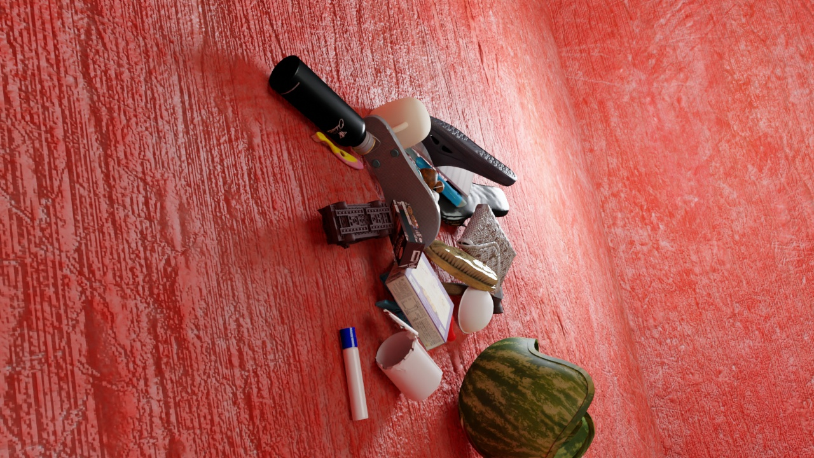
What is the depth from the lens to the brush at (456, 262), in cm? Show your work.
Edges: (426, 247), (496, 289)
Physical size parallel to the image plane ≈ 16.9 cm
Size in the image = √((496 − 426)² + (289 − 247)²) = 82 px
Focal length ≈ 580 px
Depth = focal length × physical size ÷ size in the image = 580 × 16.9 ÷ 82 = 119.5 cm
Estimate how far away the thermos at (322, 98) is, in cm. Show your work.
Edges: (276, 65), (368, 151)
Physical size parallel to the image plane ≈ 20.9 cm
Size in the image = √((368 − 276)² + (151 − 65)²) = 126 px
Depth = focal length × physical size ÷ size in the image = 580 × 20.9 ÷ 126 = 96.2 cm
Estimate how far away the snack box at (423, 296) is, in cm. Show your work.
Edges: (395, 262), (444, 343)
Physical size parallel to the image plane ≈ 16.7 cm
Size in the image = √((444 − 395)² + (343 − 262)²) = 95 px
Depth = focal length × physical size ÷ size in the image = 580 × 16.7 ÷ 95 = 102.0 cm
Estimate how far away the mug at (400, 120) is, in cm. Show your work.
Edges: (388, 102), (425, 138)
Physical size parallel to the image plane ≈ 10.0 cm
Size in the image = √((425 − 388)² + (138 − 102)²) = 52 px
Depth = focal length × physical size ÷ size in the image = 580 × 10.0 ÷ 52 = 111.5 cm
